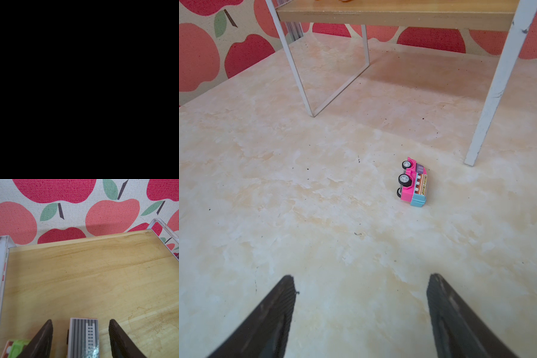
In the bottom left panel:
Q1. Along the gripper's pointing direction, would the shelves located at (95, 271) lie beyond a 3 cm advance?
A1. yes

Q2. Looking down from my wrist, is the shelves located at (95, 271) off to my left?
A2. no

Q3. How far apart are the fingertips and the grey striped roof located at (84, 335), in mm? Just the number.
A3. 15

